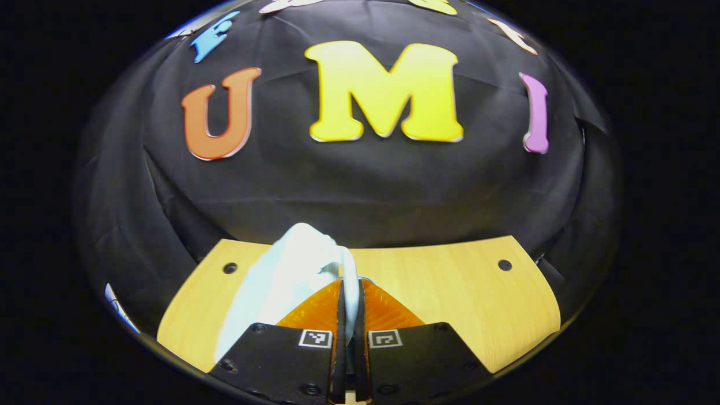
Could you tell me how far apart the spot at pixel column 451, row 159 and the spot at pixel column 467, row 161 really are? 1.8 inches
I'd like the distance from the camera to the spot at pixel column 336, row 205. 17.9 inches
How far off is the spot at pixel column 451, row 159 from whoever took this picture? 15.2 inches
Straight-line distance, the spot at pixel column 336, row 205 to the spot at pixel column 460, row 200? 12.8 inches
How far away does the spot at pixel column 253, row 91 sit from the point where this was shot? 12.2 inches
